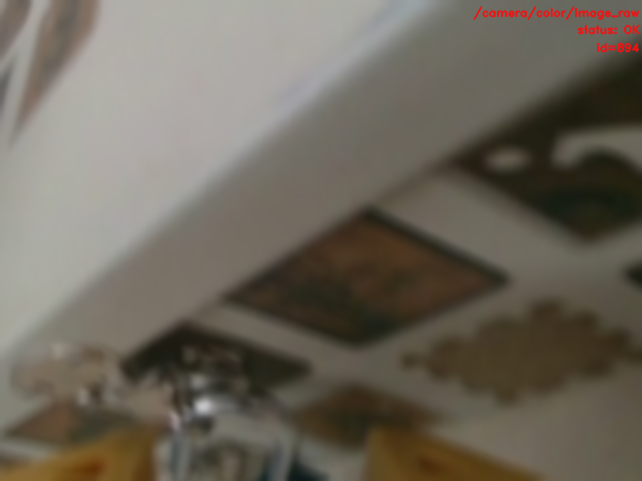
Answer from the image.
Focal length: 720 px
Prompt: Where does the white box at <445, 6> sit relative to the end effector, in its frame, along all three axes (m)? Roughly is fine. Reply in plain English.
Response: Move the gripper 0.01 m to the right, 0.06 m up and 0.02 m back.

